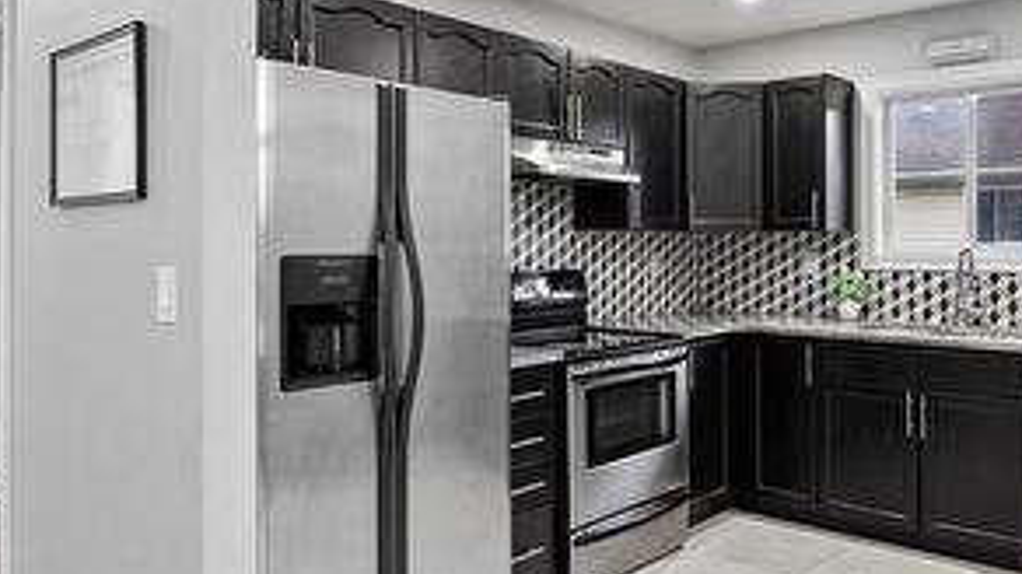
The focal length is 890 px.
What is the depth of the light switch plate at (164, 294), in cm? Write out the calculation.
Edge pixels: (164, 264), (166, 325)
True span ≈ 14.3 cm
Span in pixels = √((166 - 164)² + (325 - 264)²) = 61 px
Distance = focal length × true span / span in pixels = 890 × 14.3 / 61 = 208.6 cm
